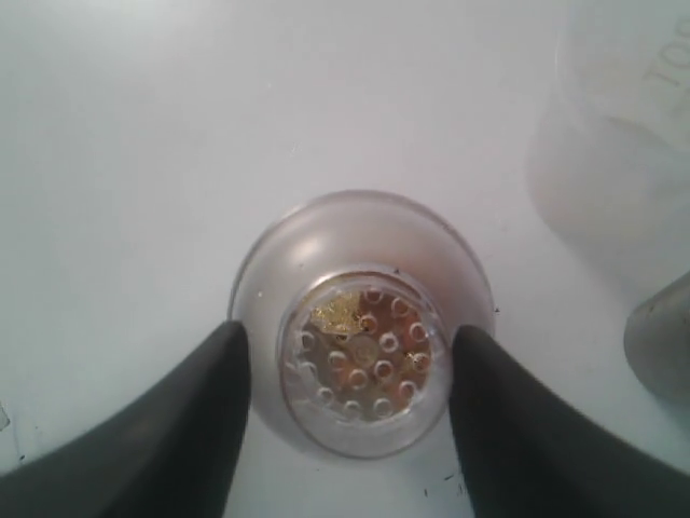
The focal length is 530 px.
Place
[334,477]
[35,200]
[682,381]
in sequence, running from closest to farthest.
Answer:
1. [682,381]
2. [334,477]
3. [35,200]

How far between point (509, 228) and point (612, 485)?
0.903 ft

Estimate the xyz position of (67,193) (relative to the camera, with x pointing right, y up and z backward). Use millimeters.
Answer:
(-200, 29, -387)

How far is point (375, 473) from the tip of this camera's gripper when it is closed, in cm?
21.2

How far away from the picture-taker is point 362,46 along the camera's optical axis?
1.242ft

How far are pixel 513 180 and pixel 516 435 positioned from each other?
27.4 cm

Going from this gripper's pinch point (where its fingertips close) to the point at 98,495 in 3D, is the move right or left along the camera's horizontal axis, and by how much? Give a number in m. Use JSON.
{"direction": "left", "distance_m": 0.028}

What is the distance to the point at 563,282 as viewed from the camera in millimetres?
313

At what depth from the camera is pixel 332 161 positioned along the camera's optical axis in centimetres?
35.7

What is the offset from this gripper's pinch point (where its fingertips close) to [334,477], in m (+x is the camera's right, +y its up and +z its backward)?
(-0.007, -0.107, -0.188)

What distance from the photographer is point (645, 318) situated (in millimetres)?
266

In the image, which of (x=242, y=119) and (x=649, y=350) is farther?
(x=242, y=119)

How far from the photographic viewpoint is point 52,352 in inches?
14.03

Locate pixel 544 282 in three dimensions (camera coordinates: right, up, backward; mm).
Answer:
(119, -28, -315)

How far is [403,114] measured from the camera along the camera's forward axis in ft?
1.175

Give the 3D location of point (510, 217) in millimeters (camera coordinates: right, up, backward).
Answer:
(103, 10, -329)

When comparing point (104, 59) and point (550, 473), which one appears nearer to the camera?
point (550, 473)

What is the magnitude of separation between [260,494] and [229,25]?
12.79 inches

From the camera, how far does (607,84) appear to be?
1.082 feet

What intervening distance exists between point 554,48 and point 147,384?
34.1 centimetres

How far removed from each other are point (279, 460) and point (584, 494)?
0.930ft

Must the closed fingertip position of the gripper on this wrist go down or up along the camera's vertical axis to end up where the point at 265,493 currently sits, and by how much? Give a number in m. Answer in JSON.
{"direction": "down", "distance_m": 0.118}

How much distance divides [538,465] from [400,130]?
301 millimetres

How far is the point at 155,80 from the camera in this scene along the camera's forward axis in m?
0.401

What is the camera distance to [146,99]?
0.397m

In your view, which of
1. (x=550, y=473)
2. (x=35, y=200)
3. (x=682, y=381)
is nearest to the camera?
(x=550, y=473)

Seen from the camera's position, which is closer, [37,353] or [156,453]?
[156,453]
